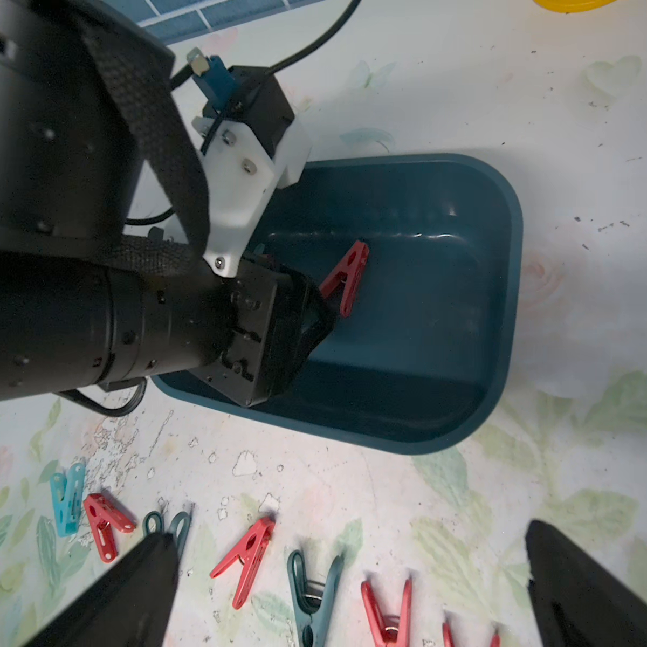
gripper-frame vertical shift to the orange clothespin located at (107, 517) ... 0.17 metres down
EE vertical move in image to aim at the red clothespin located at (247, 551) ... down
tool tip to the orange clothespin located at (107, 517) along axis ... 0.14 metres
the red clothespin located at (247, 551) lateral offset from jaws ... 0.07 metres to the left
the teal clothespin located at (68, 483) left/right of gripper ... left
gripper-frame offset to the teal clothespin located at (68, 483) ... 0.25 metres to the left; 0.17 metres down; 0.17 metres forward
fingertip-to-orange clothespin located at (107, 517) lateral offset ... 0.20 metres to the left
